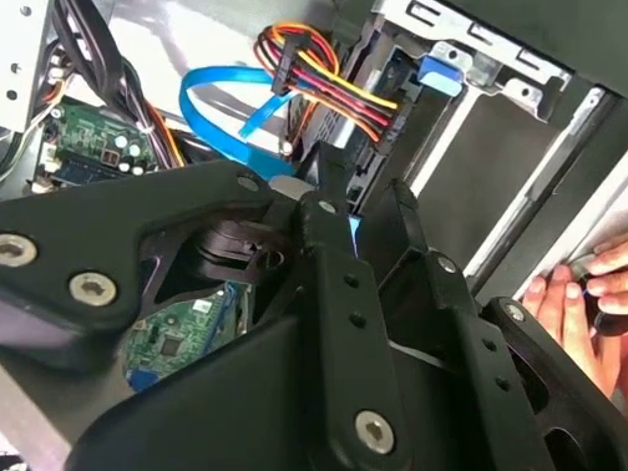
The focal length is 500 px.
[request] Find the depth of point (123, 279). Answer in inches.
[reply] 2.8 in
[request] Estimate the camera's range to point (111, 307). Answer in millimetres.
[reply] 67 mm
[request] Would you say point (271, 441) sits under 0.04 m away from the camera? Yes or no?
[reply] no
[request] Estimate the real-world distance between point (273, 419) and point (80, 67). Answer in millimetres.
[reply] 225 mm
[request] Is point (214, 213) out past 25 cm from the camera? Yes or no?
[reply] no
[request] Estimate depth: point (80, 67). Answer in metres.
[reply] 0.235 m
